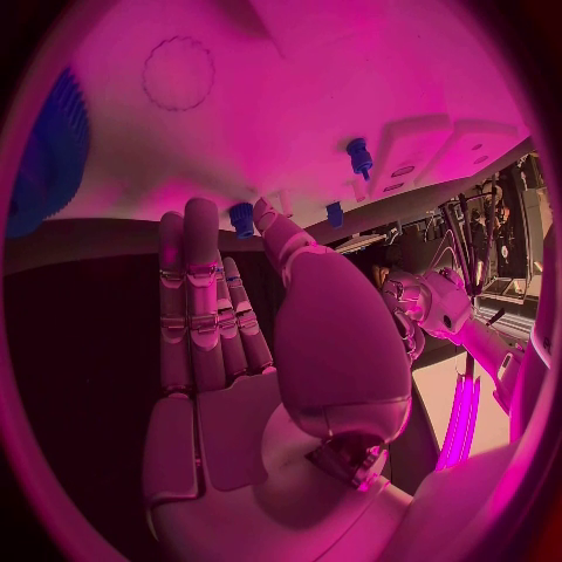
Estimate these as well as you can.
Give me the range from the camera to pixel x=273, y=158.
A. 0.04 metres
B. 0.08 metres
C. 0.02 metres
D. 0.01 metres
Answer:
B
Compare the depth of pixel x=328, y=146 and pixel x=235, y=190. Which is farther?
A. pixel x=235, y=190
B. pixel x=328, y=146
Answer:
A
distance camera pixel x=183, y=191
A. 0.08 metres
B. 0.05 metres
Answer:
A
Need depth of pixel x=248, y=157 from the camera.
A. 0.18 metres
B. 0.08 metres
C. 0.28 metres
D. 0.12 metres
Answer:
B
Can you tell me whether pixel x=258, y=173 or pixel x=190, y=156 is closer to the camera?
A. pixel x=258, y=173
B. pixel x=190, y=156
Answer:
B
